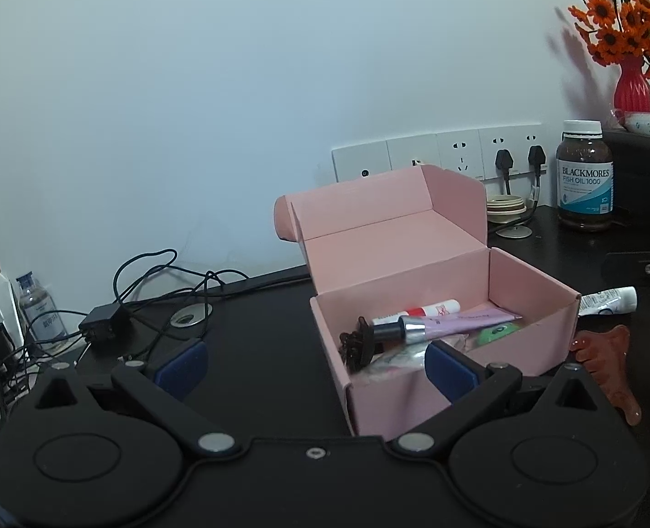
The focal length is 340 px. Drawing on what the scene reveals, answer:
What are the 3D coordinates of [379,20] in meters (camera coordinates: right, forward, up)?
(0.089, 0.436, 0.385)

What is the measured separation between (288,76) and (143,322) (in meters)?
0.409

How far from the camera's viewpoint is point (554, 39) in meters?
0.472

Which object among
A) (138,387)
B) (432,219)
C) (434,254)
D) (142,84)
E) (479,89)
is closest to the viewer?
(138,387)

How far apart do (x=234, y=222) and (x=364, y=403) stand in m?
0.389

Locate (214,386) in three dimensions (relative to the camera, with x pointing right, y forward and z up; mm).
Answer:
(-98, 279, -109)

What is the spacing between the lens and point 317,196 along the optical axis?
375 mm

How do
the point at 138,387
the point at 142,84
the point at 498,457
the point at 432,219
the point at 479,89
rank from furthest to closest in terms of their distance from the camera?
the point at 479,89
the point at 142,84
the point at 432,219
the point at 138,387
the point at 498,457

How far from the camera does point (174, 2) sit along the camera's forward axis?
37.5cm

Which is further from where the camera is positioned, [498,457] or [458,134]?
[458,134]

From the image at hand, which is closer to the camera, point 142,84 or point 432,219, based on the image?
point 432,219

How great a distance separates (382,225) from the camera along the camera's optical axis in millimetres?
376

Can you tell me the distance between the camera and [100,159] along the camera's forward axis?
1.420ft

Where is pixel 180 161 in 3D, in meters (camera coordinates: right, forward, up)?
(-0.214, 0.460, 0.152)

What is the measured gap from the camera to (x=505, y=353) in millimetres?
187

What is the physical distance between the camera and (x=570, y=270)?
0.326 metres

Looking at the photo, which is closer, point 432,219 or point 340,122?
point 432,219

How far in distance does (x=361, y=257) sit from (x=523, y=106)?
19.02 inches

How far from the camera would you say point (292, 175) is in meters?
0.494

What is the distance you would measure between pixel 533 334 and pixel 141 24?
62.2 centimetres

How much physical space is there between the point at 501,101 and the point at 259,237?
0.490 metres

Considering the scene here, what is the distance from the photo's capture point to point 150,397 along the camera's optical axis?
72 millimetres

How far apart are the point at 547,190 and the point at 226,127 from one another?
0.597m
